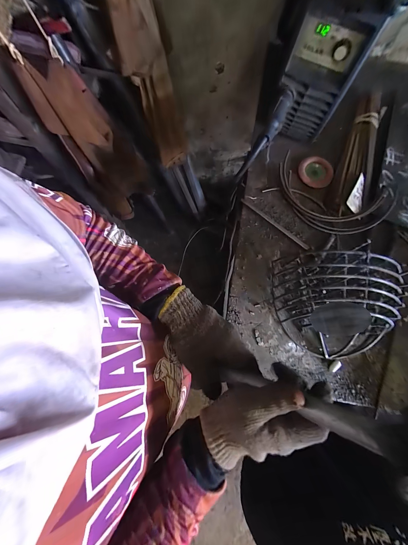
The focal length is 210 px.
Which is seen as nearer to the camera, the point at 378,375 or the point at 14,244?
the point at 14,244

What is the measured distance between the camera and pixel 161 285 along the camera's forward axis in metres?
0.29

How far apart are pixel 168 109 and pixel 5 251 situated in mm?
810

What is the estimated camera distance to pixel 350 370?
15.71 inches

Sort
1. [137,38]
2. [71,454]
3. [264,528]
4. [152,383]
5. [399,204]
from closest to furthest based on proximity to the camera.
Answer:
1. [71,454]
2. [152,383]
3. [399,204]
4. [137,38]
5. [264,528]

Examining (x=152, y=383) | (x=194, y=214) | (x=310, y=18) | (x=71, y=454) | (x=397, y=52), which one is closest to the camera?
(x=71, y=454)

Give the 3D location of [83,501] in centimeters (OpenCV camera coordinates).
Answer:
(-9.2, 17.5, 15.8)

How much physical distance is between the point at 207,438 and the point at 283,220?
0.43m

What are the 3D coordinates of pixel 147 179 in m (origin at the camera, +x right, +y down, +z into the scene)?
(-0.302, -0.492, 1.100)

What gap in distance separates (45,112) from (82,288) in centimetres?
54.3

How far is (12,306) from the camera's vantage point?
130mm

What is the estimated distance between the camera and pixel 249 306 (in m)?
0.42

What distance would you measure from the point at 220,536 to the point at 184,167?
1827mm

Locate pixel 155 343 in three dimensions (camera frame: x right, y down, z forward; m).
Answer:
(-0.067, 0.099, 0.289)

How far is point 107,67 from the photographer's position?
667 mm

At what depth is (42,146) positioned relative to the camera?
630mm

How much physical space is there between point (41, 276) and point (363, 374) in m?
0.53

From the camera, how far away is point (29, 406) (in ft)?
0.45

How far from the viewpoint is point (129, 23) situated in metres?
0.49

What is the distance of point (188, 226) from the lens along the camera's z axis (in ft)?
4.42

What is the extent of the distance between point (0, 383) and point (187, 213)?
1.28 meters

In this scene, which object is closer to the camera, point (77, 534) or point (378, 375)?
point (77, 534)
